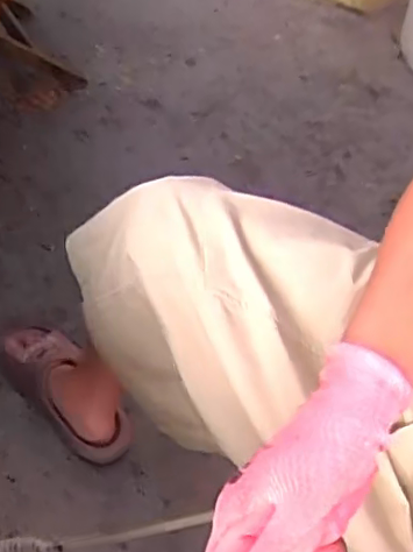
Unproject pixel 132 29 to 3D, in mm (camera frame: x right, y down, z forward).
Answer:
(-160, -525, 1498)

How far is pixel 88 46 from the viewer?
1.443 metres

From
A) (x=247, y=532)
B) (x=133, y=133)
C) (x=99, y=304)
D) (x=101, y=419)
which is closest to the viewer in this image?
(x=247, y=532)

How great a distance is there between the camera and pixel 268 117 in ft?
4.392

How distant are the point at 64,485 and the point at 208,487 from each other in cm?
20.2

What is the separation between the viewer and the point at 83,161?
48.18 inches

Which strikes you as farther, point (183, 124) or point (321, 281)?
point (183, 124)

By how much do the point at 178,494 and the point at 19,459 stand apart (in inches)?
8.93

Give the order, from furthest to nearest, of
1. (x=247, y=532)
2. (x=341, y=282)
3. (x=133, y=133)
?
(x=133, y=133) > (x=341, y=282) > (x=247, y=532)

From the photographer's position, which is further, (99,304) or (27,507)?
(27,507)

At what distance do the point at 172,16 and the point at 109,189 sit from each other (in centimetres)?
55.7

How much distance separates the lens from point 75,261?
78.0 cm

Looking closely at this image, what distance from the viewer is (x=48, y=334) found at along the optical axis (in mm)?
983

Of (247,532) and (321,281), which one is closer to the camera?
(247,532)

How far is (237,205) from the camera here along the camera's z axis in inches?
24.05

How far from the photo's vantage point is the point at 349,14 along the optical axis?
144.5 cm

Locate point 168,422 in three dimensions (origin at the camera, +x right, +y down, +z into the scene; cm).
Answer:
(-4.3, 16.4, 76.6)

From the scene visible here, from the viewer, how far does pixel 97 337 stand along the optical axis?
0.783 meters

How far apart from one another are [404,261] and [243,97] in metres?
1.002

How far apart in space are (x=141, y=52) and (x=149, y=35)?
12.7cm

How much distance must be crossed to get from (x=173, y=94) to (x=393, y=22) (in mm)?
492

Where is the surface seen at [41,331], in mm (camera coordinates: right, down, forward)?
(-242, 81, 1003)

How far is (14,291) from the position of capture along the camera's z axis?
1086 millimetres
